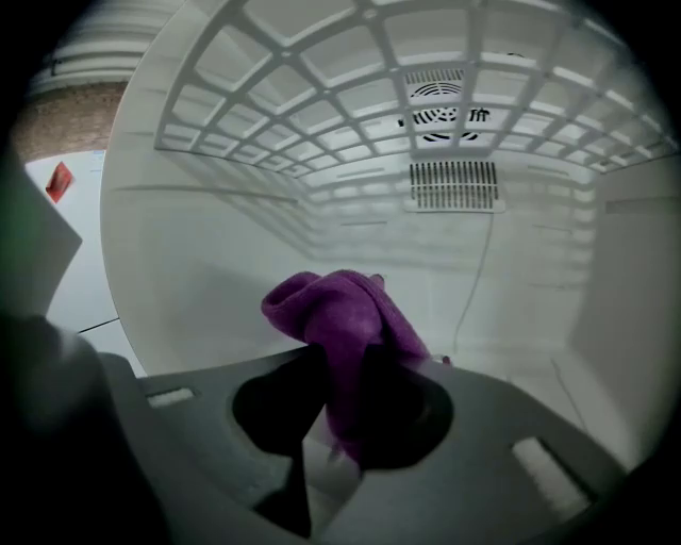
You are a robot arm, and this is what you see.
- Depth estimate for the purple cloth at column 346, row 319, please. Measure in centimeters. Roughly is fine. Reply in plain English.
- Depth: 9 centimeters.
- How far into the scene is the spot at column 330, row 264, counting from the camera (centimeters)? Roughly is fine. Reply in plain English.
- Looks like 21 centimeters.
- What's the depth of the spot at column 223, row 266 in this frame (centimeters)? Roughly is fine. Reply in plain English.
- The depth is 12 centimeters.
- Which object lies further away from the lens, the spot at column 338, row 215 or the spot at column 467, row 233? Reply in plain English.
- The spot at column 338, row 215, it's more distant.
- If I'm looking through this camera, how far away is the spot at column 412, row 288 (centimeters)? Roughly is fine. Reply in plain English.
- Around 17 centimeters.
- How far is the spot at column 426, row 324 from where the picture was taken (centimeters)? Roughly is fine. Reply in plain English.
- The spot at column 426, row 324 sits about 17 centimeters away.
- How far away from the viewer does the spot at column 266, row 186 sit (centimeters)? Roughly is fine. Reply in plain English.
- About 14 centimeters.
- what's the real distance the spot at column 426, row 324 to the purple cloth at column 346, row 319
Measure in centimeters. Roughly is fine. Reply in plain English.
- Around 13 centimeters, point to point.
